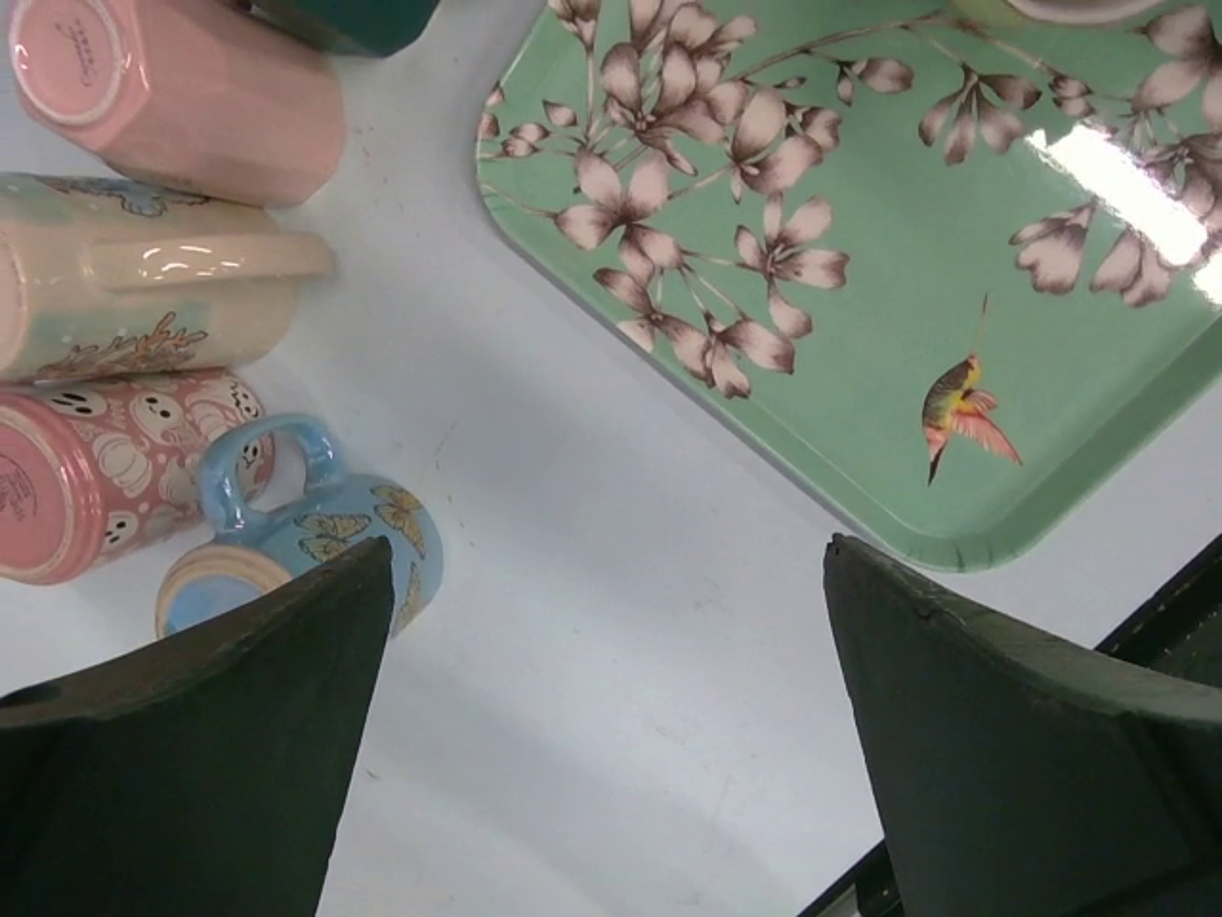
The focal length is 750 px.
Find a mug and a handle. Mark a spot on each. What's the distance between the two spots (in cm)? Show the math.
Mug: pixel (256, 553), depth ~ 29.6 cm
Handle: pixel (197, 258), depth ~ 29.5 cm
Offset across the image ~ 12.0 cm
Depth offset = 29.6 - 29.5 = 0.1 cm
Straight-line distance = sqrt(offset across the image**2 + depth offset**2) = sqrt(12.0**2 + 0.1**2) = 12.0 cm
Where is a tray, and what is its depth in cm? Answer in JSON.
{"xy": [791, 191], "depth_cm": 31.9}
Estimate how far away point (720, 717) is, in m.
0.391
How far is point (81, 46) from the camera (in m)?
0.254
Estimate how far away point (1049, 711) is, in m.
0.072
